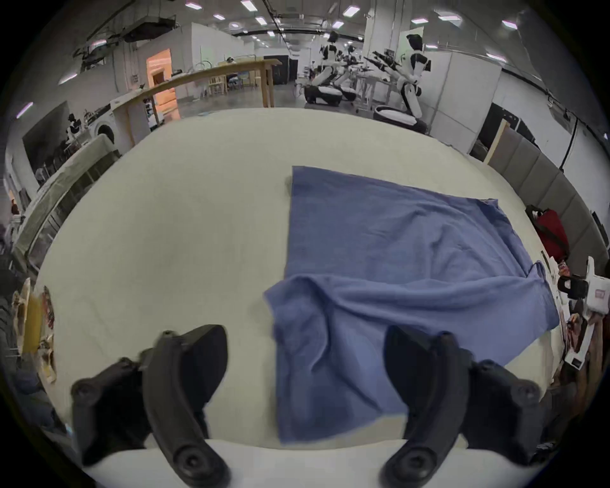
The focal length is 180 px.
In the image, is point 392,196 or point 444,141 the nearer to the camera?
point 392,196

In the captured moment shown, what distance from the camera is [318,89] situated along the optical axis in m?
2.483

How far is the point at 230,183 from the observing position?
0.274m

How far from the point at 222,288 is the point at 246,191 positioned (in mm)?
160

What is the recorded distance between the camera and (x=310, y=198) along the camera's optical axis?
256 millimetres

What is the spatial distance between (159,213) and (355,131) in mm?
580

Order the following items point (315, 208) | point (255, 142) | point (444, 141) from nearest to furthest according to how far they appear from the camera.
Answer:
point (315, 208), point (255, 142), point (444, 141)

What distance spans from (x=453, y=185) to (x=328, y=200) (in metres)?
0.394

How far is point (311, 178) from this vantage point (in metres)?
0.275

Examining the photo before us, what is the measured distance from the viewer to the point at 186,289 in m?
0.160

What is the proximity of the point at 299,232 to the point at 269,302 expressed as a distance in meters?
0.093

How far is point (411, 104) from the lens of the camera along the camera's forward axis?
5.218ft

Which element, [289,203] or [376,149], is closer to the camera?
[289,203]

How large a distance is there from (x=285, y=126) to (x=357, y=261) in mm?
482

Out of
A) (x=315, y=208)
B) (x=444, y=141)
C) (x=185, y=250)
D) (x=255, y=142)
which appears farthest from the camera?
(x=444, y=141)

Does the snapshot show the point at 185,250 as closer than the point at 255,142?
Yes

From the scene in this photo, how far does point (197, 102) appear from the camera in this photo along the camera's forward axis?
3673 millimetres

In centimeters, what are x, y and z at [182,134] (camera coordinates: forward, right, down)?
(47.5, -44.4, -39.9)

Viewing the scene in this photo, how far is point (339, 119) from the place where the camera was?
58.7cm

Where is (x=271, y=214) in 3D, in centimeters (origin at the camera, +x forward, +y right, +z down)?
(23.3, -4.5, -4.0)

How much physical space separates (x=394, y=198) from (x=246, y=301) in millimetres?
269

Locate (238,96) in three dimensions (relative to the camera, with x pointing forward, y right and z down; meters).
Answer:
(3.745, -1.879, -4.195)

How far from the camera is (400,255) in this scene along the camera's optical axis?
0.207 meters
